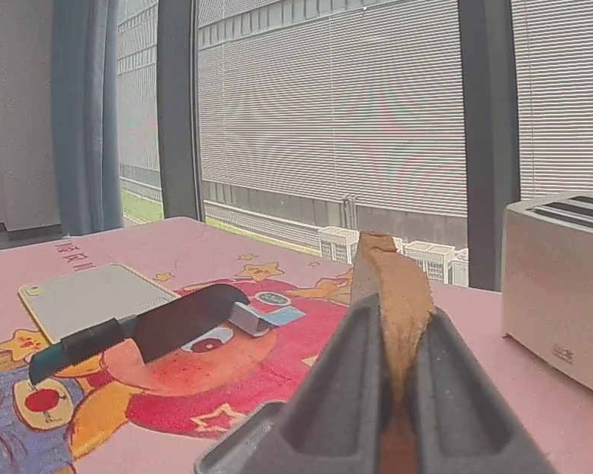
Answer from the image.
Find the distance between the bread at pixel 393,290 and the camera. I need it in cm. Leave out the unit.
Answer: 9.2
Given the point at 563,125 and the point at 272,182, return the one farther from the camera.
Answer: point at 272,182
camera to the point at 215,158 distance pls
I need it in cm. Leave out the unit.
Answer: 167.4
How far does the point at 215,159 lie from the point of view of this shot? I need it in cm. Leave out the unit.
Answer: 167.7
